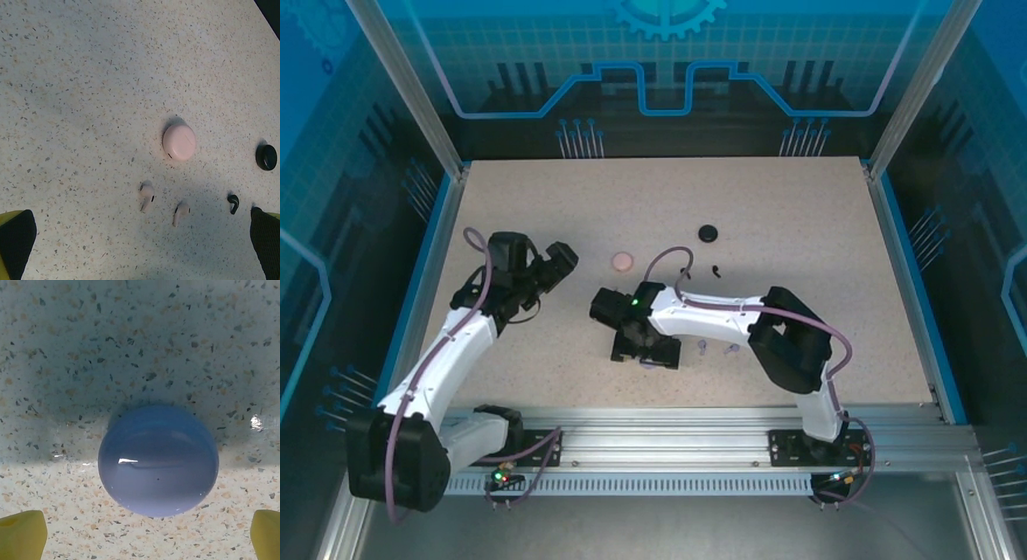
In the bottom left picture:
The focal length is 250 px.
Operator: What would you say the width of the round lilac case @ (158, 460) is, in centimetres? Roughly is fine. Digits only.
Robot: 5
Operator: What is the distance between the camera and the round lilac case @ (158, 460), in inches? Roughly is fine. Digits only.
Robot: 4
